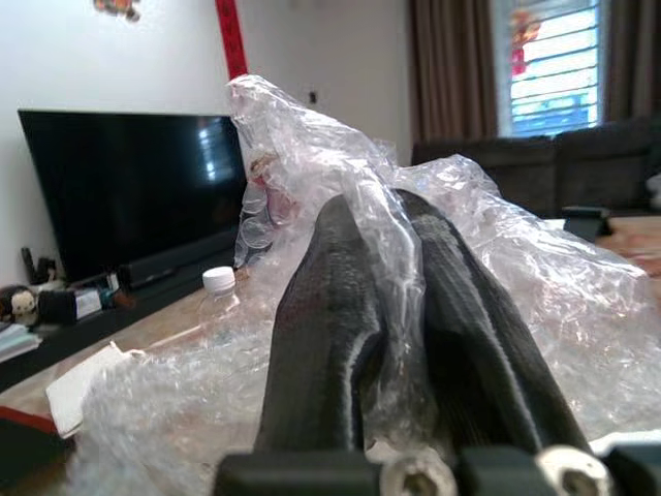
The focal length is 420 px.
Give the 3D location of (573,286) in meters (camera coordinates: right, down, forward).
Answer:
(0.056, 0.010, 0.094)

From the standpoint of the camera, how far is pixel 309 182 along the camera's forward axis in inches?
4.16

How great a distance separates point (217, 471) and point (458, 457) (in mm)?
33

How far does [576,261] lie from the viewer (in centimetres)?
10.0

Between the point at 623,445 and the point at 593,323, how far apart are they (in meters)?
0.038

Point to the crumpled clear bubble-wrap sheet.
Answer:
(341, 155)

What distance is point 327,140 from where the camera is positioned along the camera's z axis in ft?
0.370

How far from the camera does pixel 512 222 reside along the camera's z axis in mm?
109

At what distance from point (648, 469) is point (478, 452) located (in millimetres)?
21

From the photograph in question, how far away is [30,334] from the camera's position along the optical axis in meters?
1.055

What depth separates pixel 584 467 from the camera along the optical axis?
0.188 ft

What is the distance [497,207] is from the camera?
0.366ft

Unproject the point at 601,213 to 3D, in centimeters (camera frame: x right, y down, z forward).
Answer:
(51.8, -5.6, 78.4)

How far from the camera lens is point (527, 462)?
5.7cm
